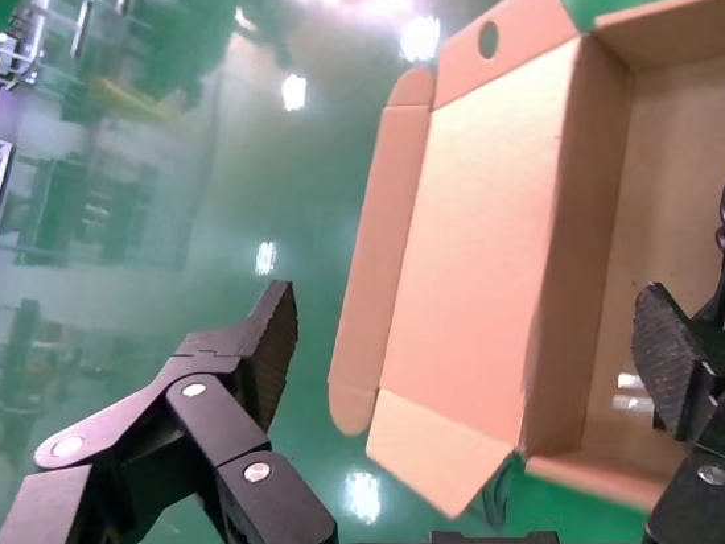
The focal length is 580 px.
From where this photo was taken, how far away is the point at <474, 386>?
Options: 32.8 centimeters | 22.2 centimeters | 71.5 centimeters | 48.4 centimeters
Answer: 32.8 centimeters
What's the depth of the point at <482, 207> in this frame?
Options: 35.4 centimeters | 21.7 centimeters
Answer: 35.4 centimeters
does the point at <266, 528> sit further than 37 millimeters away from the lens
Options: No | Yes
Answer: Yes
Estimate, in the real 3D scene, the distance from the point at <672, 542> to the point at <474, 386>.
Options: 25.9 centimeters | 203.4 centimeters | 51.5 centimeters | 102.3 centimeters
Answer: 25.9 centimeters
